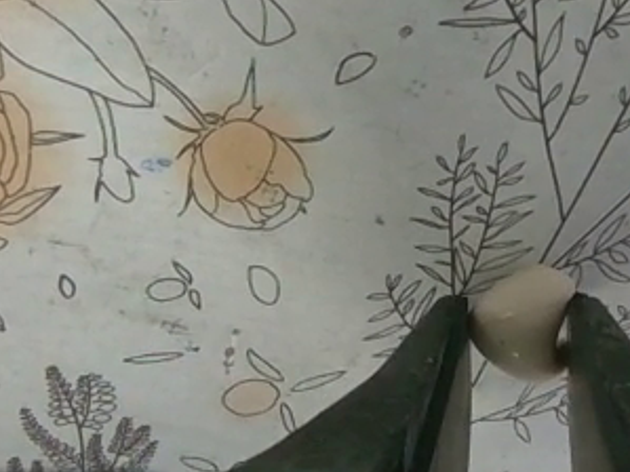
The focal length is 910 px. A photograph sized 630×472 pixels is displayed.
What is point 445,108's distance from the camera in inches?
5.00

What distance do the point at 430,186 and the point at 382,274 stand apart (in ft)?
0.060

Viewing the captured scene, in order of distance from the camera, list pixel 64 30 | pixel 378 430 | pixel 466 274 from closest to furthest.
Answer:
pixel 378 430 → pixel 64 30 → pixel 466 274

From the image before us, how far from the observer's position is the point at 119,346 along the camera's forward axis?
150 mm

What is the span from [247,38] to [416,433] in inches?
2.18

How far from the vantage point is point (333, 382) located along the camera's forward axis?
0.161 meters

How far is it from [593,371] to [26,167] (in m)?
0.077

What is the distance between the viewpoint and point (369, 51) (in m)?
0.120

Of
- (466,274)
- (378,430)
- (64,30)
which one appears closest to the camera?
(378,430)

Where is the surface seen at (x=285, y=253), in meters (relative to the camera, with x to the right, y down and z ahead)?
(-0.004, 0.003, 0.142)

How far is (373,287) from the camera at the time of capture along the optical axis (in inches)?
5.81

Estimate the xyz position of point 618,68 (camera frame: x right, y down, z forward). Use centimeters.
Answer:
(4.3, -2.4, 12.5)

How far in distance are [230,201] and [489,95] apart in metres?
0.039

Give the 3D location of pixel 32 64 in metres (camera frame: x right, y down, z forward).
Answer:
(-0.033, -0.021, 0.118)

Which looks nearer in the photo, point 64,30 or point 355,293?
point 64,30

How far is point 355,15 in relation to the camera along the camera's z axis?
0.117m

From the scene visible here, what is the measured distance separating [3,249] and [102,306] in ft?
0.053

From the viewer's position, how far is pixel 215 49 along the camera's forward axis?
11.9 cm

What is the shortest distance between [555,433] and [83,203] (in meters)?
0.101

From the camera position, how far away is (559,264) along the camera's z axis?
149 millimetres

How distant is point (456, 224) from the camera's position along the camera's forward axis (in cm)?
14.1

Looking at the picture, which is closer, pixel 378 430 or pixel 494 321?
pixel 378 430
